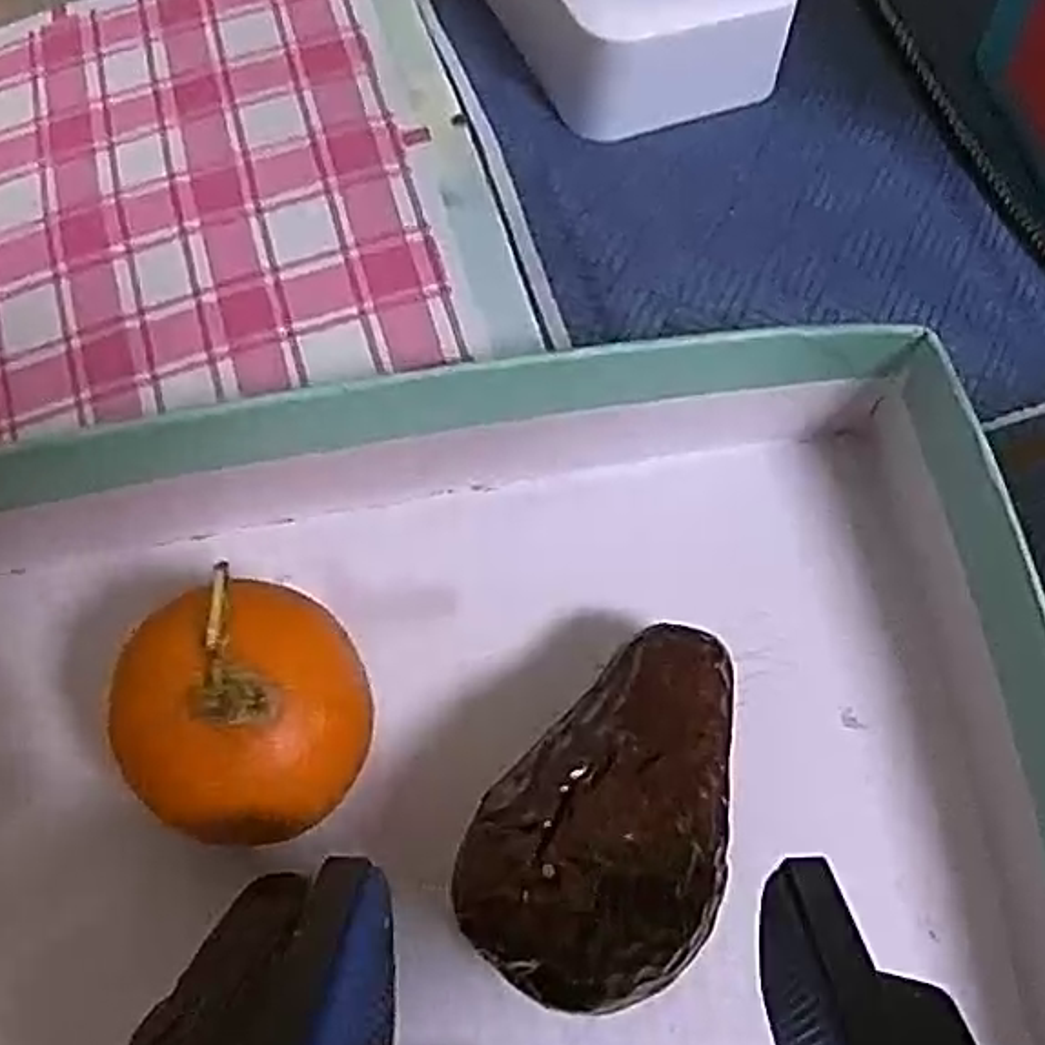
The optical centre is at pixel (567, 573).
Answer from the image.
in camera coordinates (x right, y down, z forward), what is the position of the tangerine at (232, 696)? use centimetres. -> (-4.0, 1.1, 13.0)
